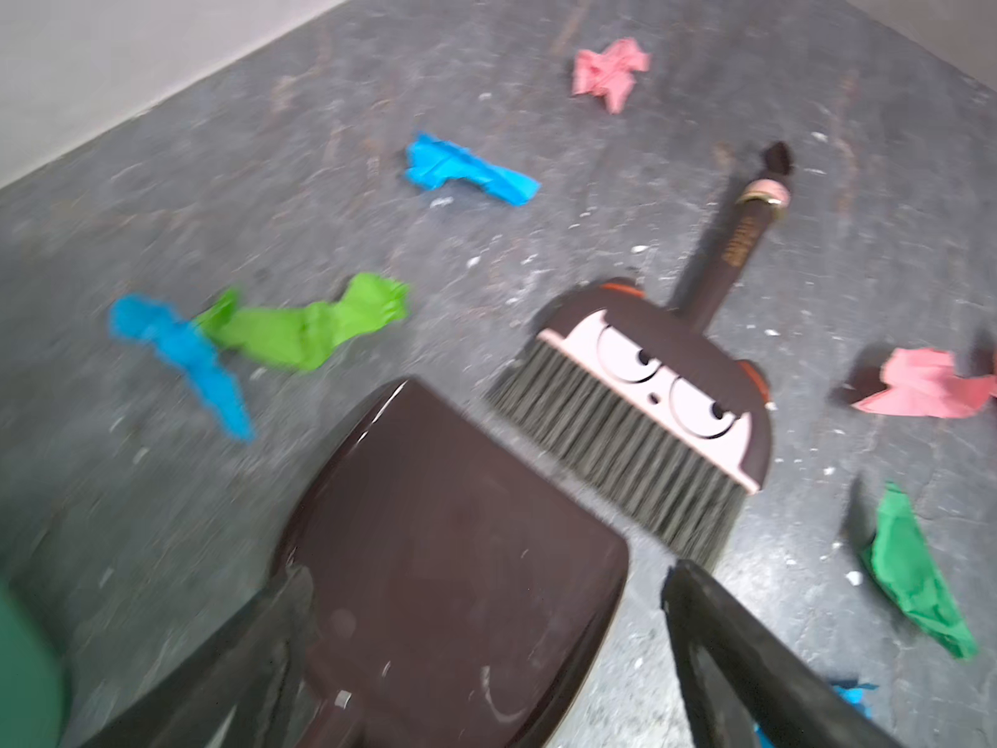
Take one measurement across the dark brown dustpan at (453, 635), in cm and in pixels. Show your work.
True size ≈ 16.8 cm
Edge pixels: (294, 513), (560, 717)
Apparent size = sqrt((560 - 294)^2 + (717 - 513)^2) = 335 px
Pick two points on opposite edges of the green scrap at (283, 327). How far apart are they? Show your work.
True size ≈ 11.9 cm
Edge pixels: (207, 336), (407, 313)
Apparent size = sqrt((407 - 207)^2 + (336 - 313)^2) = 201 px
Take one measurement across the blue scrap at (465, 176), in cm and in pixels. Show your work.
True size ≈ 9.3 cm
Edge pixels: (407, 155), (529, 200)
Apparent size = sqrt((529 - 407)^2 + (200 - 155)^2) = 130 px
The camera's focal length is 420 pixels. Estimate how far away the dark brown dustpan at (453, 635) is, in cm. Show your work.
Depth = focal length * true size / apparent size = 420 * 16.8 / 335 = 21.1 cm
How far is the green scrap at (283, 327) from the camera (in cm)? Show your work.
Depth = focal length * true size / apparent size = 420 * 11.9 / 201 = 24.9 cm
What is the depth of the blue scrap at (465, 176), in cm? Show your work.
Depth = focal length * true size / apparent size = 420 * 9.3 / 130 = 30.0 cm
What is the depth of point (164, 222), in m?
0.29
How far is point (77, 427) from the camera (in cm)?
24.0
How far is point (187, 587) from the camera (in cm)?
21.7
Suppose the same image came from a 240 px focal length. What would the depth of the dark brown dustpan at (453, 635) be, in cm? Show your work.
Depth = focal length * true size / apparent size = 240 * 16.8 / 335 = 12.0 cm
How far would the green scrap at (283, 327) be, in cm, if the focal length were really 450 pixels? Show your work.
Depth = focal length * true size / apparent size = 450 * 11.9 / 201 = 26.6 cm
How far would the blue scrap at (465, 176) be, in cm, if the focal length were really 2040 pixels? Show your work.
Depth = focal length * true size / apparent size = 2040 * 9.3 / 130 = 145.9 cm
